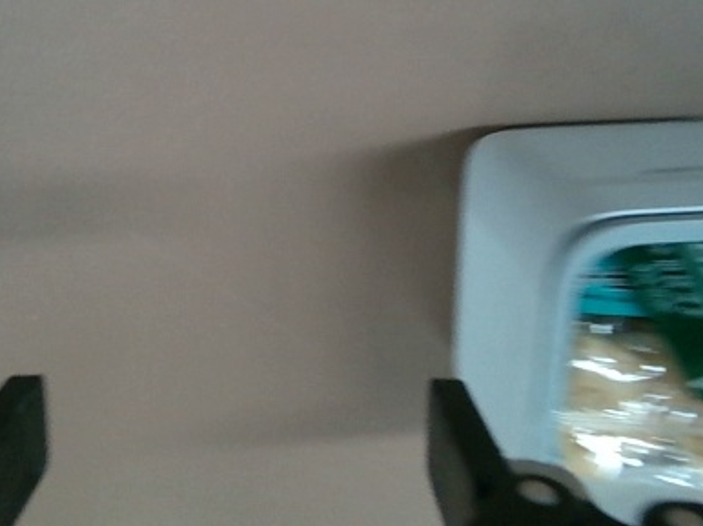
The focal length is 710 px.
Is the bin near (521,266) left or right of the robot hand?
right

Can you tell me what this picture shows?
A slightly blurry close view of a plain beige-grey surface with a pale container holding packaged items on the right, and black gripper fingers at the bottom edge.

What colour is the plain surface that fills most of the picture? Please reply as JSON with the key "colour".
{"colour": "beige-grey"}

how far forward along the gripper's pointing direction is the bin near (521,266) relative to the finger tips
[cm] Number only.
9.1

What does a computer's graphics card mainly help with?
Drawing images on the screen

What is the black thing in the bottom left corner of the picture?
It looks like one of the gripper's fingers.

